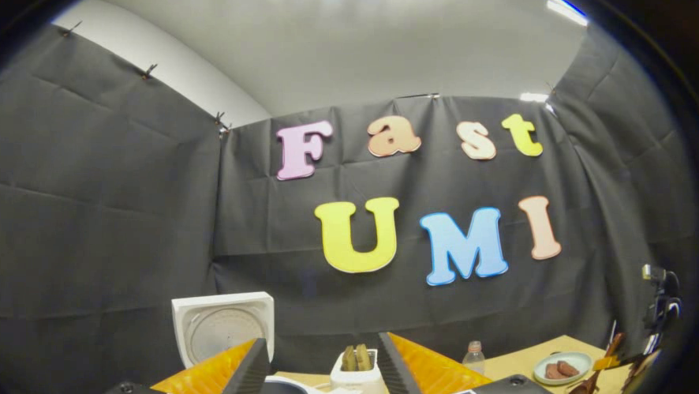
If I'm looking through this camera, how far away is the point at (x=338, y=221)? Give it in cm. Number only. 106.1
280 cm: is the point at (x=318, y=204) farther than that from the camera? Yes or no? No.
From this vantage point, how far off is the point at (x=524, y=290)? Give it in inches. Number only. 32.3
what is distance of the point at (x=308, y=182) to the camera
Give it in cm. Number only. 118.5
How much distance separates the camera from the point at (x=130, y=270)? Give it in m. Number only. 0.630
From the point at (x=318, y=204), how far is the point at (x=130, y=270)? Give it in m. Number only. 0.861
